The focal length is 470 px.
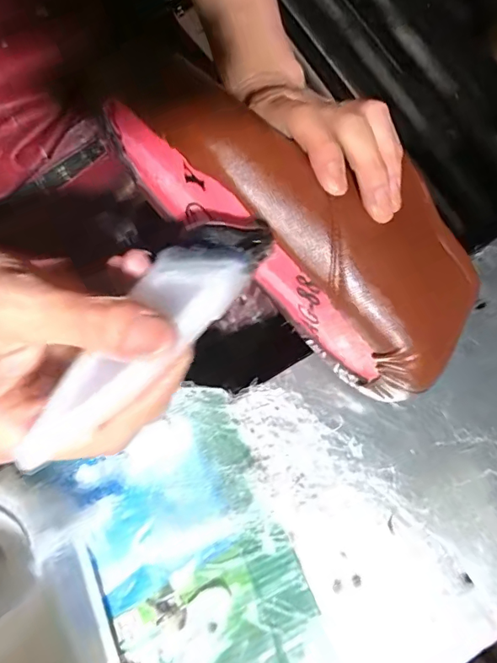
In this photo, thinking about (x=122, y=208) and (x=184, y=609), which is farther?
(x=122, y=208)

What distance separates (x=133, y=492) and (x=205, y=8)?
35.2 centimetres

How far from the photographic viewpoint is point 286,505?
0.301 m

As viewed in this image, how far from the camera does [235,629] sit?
0.280m

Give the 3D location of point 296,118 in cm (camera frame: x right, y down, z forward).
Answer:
(2.6, -11.4, 25.2)

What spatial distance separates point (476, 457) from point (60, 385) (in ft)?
0.896

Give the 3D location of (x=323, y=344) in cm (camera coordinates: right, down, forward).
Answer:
(4.7, 0.8, 29.3)

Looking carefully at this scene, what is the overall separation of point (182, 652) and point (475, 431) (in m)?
0.233

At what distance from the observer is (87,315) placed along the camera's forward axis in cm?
18.1

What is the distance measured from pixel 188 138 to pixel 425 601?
0.305 meters

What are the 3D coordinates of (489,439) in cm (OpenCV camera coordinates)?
(16.5, 7.4, 32.2)

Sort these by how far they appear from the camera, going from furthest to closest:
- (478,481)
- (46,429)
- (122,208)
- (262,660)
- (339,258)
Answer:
(122,208) → (478,481) → (262,660) → (339,258) → (46,429)

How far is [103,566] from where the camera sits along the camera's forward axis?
0.287 m

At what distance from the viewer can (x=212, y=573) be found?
11.40 inches

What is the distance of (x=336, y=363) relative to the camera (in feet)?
0.984

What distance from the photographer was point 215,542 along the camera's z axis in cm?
29.2

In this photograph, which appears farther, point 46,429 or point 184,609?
point 184,609

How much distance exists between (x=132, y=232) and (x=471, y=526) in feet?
1.194

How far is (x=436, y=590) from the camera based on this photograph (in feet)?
0.966

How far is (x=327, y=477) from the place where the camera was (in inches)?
12.26

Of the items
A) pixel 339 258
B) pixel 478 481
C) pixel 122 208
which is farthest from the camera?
pixel 122 208

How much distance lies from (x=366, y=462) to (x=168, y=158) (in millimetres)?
226

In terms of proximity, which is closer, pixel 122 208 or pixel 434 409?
pixel 434 409
